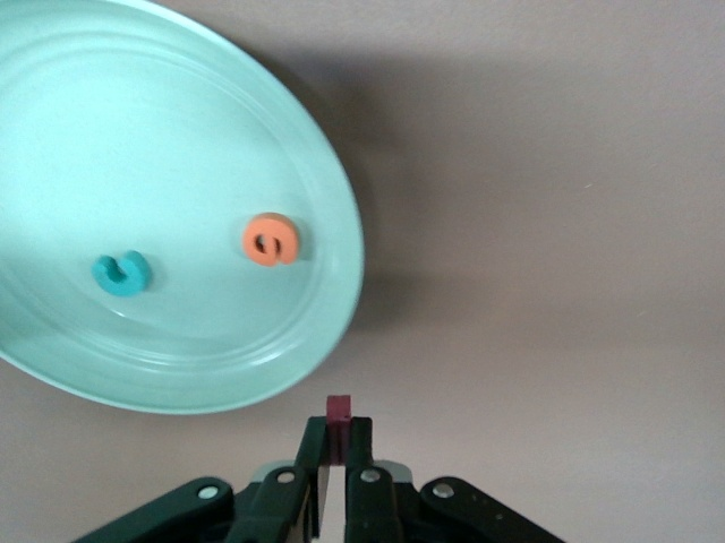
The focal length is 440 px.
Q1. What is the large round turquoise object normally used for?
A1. Holding or serving food

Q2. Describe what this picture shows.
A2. A black gripper holding a small dark-red block points toward a turquoise plate with a small blue curved piece and a small orange rounded piece on it, all over a plain pale surface.

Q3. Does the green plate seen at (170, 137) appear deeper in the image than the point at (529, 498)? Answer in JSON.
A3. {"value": false}

